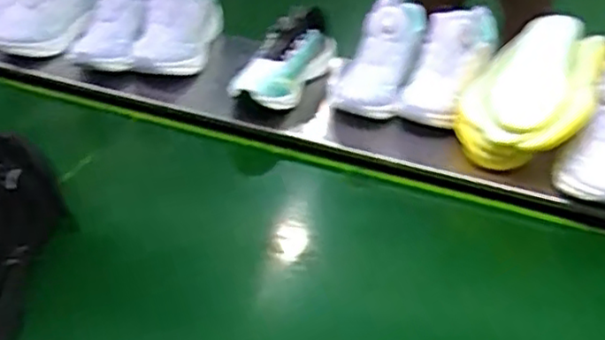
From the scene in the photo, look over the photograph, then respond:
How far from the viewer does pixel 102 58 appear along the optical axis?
97.6cm

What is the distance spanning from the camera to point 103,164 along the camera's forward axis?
917 millimetres

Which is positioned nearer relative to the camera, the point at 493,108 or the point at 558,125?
the point at 558,125

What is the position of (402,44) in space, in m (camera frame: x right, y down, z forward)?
(0.139, -0.174, 0.941)

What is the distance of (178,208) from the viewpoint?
0.885 meters

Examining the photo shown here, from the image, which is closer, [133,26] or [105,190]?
[105,190]

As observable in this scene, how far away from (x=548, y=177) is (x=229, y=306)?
1.364ft

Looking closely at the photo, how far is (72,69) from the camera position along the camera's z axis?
39.03 inches

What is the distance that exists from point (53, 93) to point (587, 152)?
75.5 centimetres

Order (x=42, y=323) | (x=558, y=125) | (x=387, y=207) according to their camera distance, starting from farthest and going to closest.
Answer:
(x=387, y=207)
(x=558, y=125)
(x=42, y=323)

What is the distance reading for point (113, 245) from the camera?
79.3 centimetres

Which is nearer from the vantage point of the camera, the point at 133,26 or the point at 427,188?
the point at 427,188

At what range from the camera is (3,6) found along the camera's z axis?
106.5 centimetres

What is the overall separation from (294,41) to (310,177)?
0.674 feet

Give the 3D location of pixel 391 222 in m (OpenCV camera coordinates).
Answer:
(0.110, 0.065, 0.846)

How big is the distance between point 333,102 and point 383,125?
77 millimetres

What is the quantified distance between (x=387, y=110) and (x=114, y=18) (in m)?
0.448

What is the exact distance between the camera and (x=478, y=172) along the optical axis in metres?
0.869

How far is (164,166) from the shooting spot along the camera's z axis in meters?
0.911

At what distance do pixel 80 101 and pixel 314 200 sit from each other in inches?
16.02

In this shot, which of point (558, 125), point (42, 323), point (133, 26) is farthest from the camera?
point (133, 26)

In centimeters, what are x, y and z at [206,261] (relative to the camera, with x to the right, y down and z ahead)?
(-11.5, 11.0, 81.0)

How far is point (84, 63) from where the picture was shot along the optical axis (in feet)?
3.223
